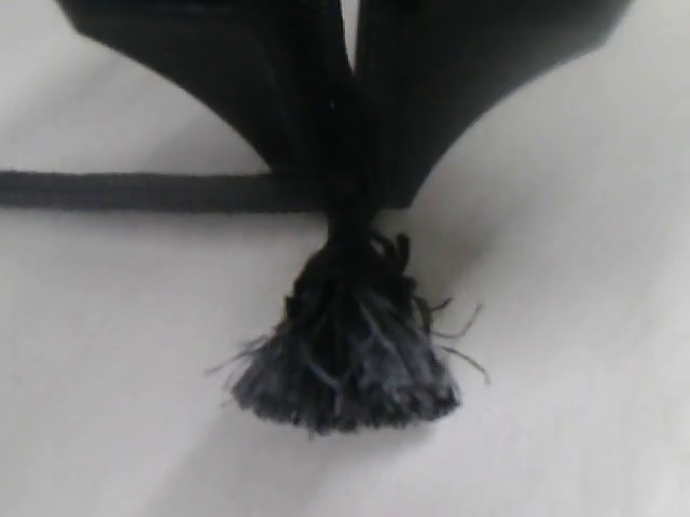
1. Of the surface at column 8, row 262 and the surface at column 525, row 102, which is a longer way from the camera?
The surface at column 525, row 102.
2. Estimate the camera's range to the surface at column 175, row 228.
Approximately 11.3 centimeters.
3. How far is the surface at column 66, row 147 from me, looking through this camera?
Approximately 12.1 centimeters.
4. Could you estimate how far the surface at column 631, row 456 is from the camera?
Approximately 9.7 centimeters.
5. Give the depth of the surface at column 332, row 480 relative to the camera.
Approximately 9.3 centimeters.
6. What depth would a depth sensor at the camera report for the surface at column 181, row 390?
Approximately 10.0 centimeters.
